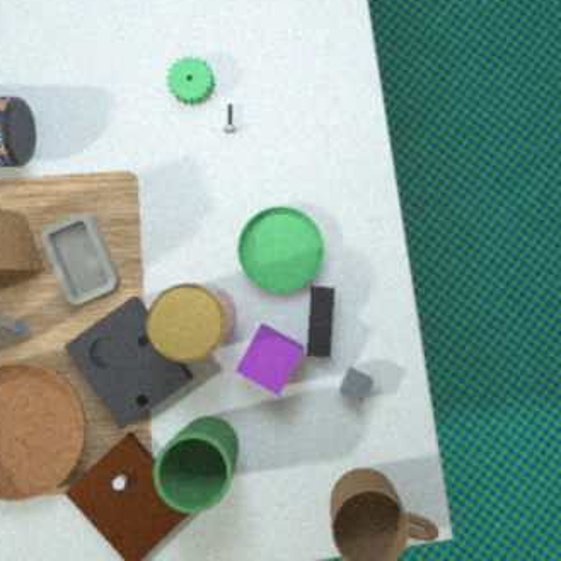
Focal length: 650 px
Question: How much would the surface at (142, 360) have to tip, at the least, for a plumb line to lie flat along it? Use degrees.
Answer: 90

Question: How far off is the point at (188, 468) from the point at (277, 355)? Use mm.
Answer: 165

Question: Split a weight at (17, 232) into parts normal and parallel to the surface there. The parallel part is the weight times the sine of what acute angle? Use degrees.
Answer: 90

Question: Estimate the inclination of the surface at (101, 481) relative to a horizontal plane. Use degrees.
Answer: 0

